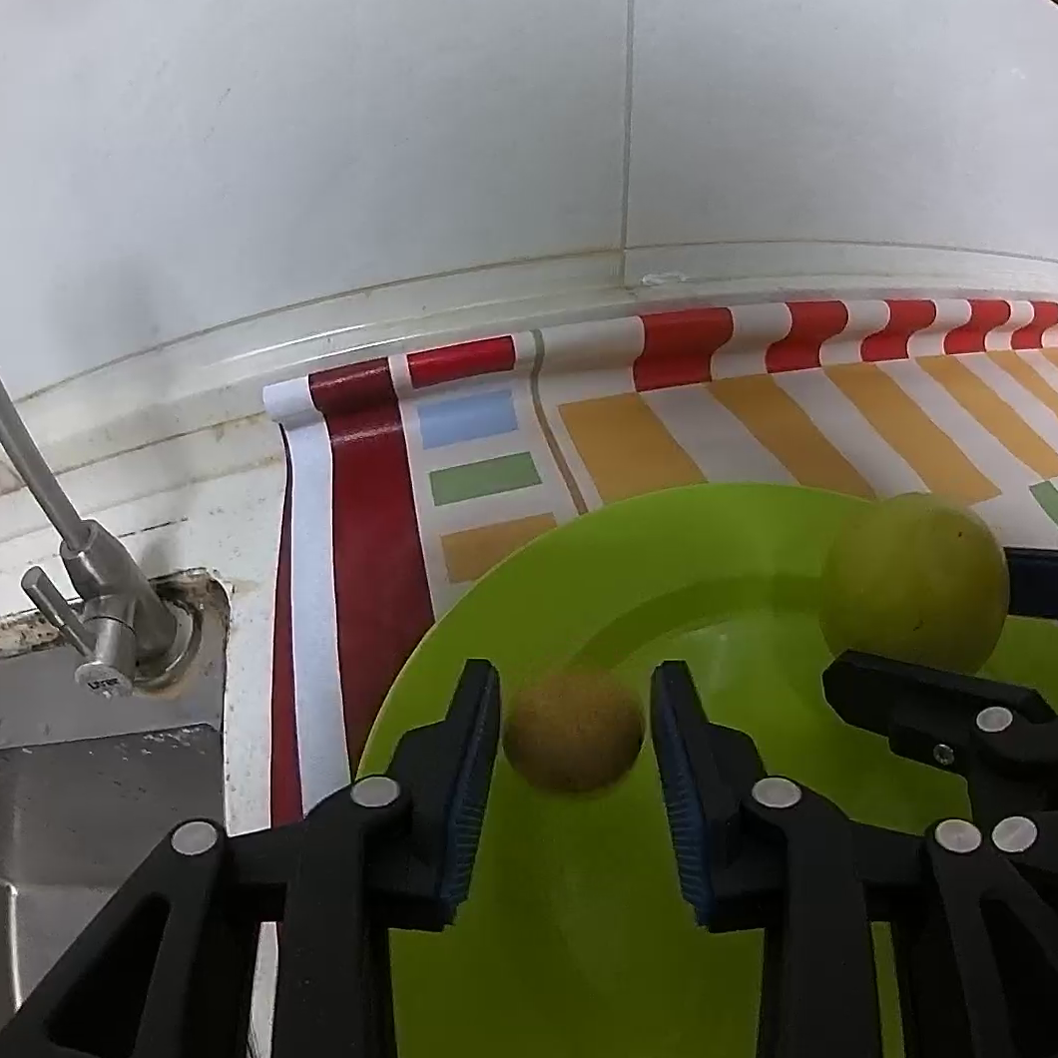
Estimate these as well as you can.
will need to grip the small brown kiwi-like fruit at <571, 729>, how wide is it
2.6 centimetres.
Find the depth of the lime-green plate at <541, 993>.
10.4 centimetres.
